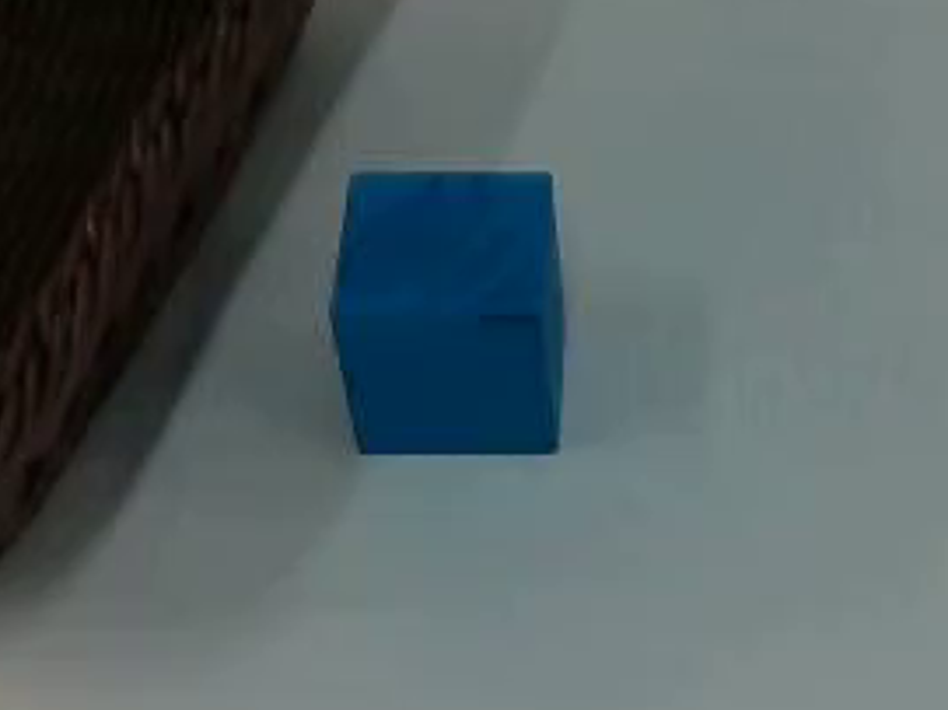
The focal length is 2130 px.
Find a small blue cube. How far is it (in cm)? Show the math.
Position in the image: (453, 288)
Edge pixels: (447, 176), (447, 452)
Size in the image = 452 − 176 = 276 px
Real size ≈ 6.4 cm
Depth = focal length × real size ÷ size in the image = 2130 × 6.4 ÷ 276 = 49.4 cm
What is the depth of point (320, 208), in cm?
55.2
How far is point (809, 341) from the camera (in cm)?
52.7
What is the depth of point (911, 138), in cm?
57.7
